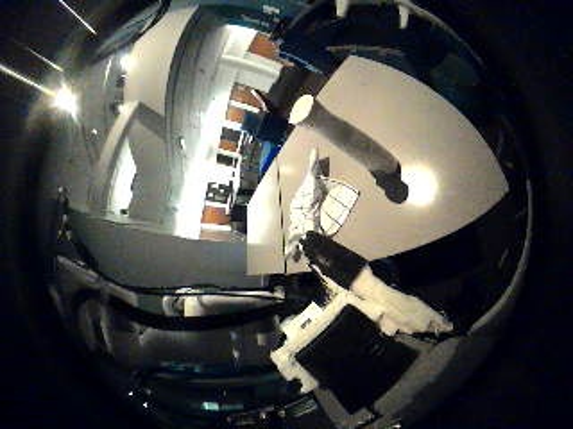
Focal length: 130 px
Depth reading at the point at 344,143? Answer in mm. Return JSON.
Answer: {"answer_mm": 215}
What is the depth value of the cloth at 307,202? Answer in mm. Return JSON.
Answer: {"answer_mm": 509}
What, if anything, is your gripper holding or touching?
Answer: It appears to be touching or holding a crumpled white cloth with dark grid lines.
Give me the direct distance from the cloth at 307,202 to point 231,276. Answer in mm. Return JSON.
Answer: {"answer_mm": 2294}
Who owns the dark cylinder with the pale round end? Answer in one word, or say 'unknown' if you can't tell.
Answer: Unknown
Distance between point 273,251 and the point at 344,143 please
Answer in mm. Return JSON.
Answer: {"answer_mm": 724}
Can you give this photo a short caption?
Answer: Fisheye view of a tabletop workspace
